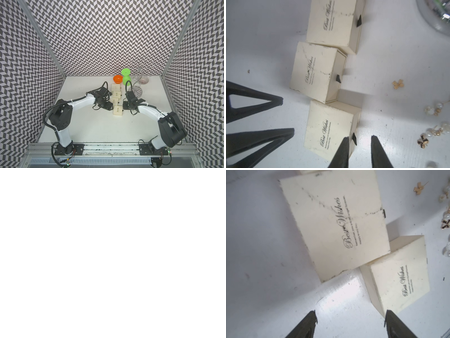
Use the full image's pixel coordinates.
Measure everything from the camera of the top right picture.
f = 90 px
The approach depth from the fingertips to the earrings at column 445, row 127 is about 2.9 cm.
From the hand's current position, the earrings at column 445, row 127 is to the right.
